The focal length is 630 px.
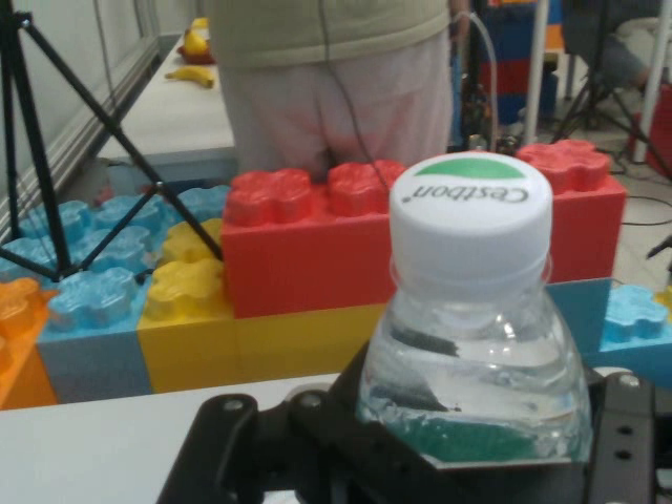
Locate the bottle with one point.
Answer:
[473, 347]

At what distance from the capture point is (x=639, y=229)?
2111 mm

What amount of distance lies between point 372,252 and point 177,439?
1.361ft

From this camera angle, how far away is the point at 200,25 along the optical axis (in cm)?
223.2

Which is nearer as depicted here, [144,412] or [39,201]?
[144,412]

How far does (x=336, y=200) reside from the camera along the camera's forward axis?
94.4cm

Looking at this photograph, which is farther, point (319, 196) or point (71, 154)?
point (71, 154)

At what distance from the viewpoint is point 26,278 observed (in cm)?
105.6

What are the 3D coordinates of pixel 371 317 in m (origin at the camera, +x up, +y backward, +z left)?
(-0.106, -1.003, -0.053)

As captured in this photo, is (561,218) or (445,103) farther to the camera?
(445,103)

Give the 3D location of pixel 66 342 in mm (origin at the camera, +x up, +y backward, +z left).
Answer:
(-139, -969, 410)

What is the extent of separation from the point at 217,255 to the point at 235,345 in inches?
6.67

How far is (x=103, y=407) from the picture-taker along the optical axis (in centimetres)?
69.4

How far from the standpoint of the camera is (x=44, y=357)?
0.976 m

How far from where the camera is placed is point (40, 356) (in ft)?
3.199

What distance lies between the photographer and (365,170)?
984 mm

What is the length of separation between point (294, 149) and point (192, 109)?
716mm

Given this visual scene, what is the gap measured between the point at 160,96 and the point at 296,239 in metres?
1.022
